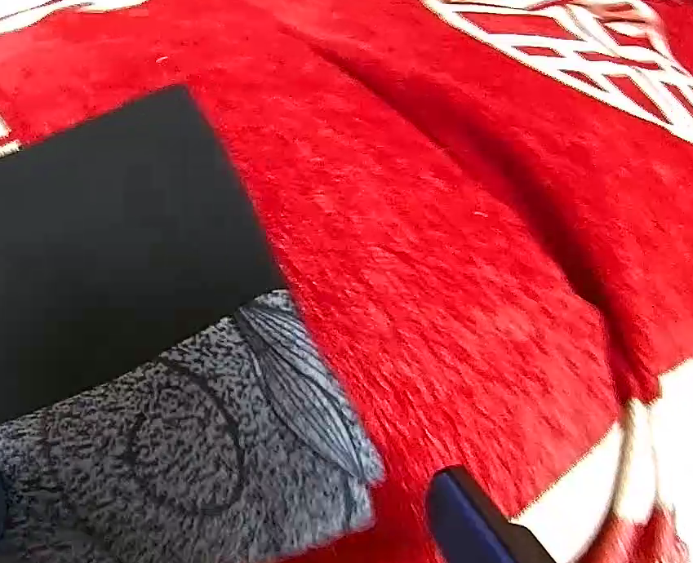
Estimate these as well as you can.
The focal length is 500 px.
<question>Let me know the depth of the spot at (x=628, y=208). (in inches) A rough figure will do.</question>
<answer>9 inches</answer>
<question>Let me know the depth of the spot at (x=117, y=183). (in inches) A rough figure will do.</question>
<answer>5 inches</answer>
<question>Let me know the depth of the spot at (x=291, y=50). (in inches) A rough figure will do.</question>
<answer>10 inches</answer>
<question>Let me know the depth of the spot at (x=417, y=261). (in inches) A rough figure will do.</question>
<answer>7 inches</answer>
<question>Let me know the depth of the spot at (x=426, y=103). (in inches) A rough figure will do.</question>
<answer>11 inches</answer>
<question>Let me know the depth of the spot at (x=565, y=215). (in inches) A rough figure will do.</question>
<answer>9 inches</answer>
